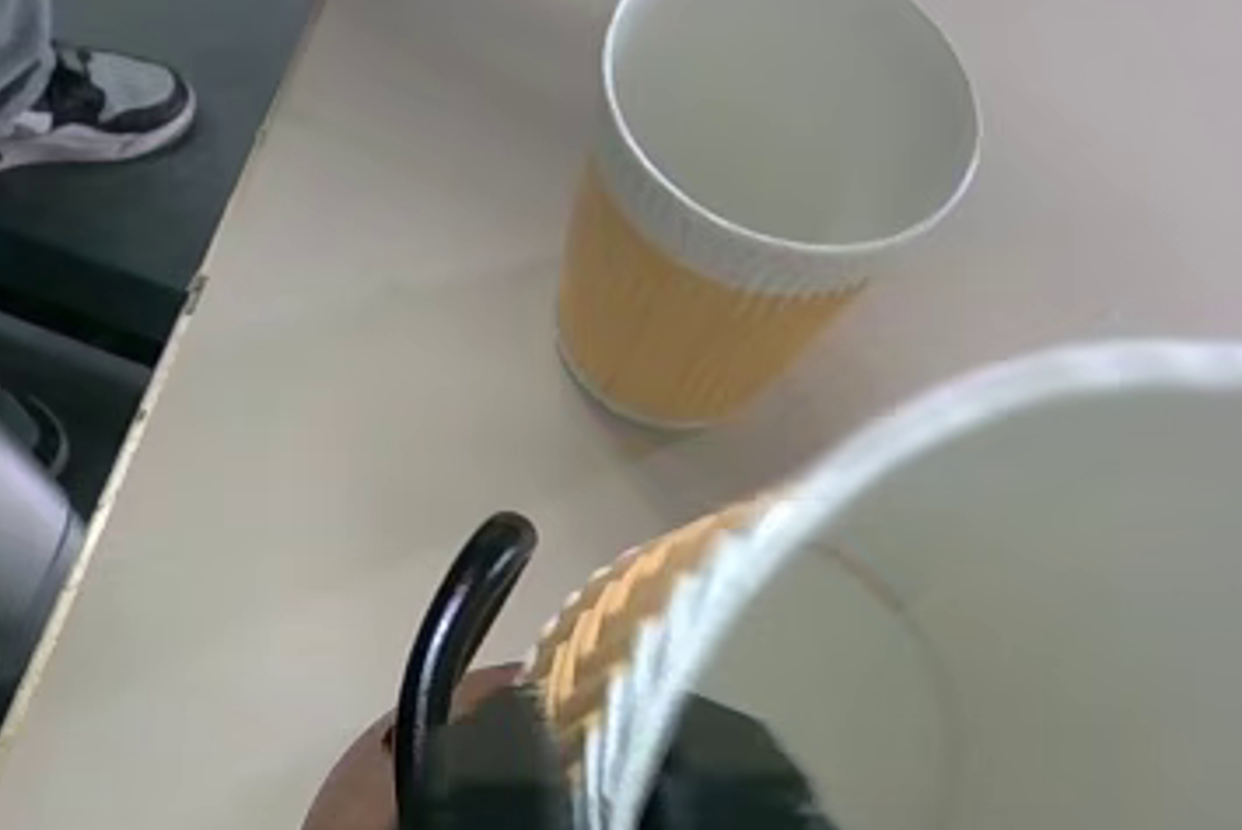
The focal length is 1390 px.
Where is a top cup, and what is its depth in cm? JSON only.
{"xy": [785, 138], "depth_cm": 29.2}
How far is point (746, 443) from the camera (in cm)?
32.7
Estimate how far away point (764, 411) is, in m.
0.331
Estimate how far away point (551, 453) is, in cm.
31.8
